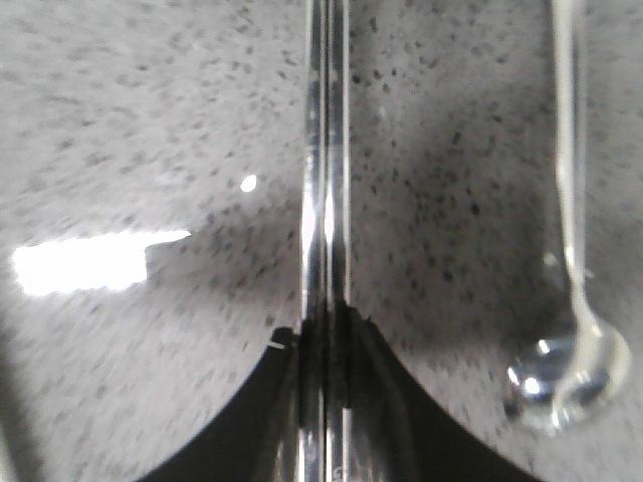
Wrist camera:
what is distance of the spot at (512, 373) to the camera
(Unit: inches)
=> 5.9
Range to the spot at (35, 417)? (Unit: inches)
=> 5.8
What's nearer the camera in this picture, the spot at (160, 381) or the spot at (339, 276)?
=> spot at (339, 276)
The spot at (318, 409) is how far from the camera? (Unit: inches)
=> 4.8
